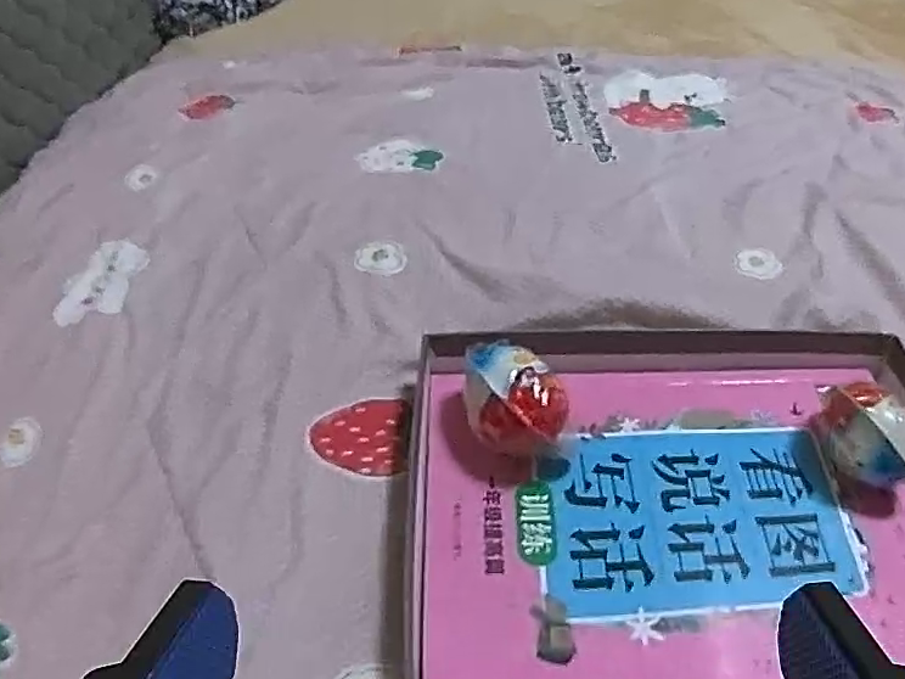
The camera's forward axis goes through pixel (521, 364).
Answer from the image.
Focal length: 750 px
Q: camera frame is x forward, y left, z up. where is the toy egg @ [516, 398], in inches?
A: 14.8, 0.0, -0.3
